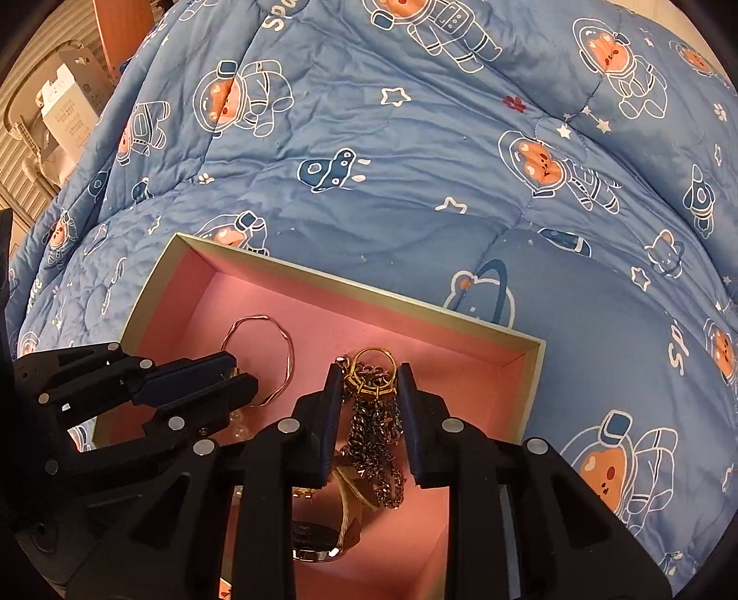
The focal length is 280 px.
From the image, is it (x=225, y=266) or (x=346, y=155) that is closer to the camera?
(x=225, y=266)

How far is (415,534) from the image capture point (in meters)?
0.10

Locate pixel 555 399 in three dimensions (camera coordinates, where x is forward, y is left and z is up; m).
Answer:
(0.111, -0.093, -0.050)

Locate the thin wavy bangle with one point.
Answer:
(258,356)

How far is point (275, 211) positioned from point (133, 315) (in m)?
0.13

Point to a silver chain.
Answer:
[376, 434]

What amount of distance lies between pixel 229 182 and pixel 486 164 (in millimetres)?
225

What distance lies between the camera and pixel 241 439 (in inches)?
5.24

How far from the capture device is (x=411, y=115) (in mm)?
204

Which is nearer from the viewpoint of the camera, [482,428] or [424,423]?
[424,423]

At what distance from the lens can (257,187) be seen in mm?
221

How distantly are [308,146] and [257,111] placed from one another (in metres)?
0.07

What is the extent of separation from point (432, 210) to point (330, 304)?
0.10m

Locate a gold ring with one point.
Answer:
(373, 364)

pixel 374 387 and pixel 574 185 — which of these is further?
pixel 574 185

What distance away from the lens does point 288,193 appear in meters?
0.21

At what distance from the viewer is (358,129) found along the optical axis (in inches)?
8.41

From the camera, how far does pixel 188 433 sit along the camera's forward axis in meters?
0.08

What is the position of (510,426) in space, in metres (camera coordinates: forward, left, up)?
(0.088, -0.053, -0.048)

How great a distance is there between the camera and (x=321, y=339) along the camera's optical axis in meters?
0.15
